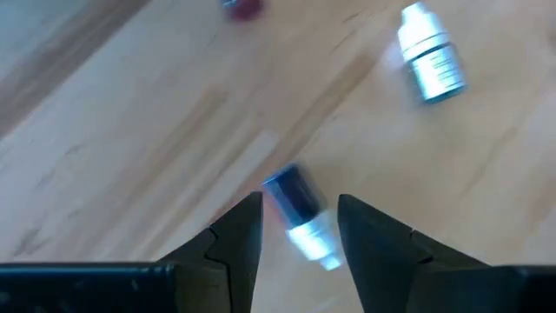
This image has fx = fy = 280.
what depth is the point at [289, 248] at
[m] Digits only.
0.133
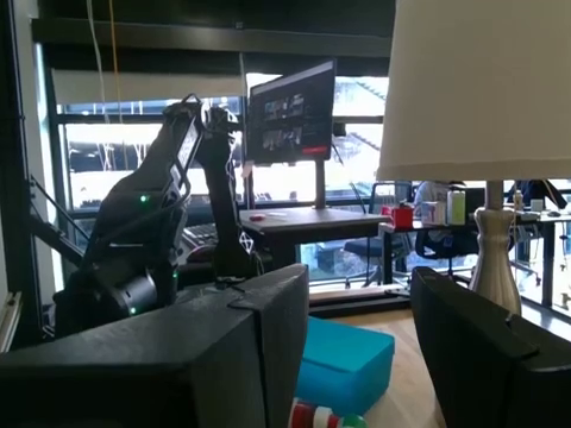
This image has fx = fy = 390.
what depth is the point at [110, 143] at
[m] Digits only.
3.617
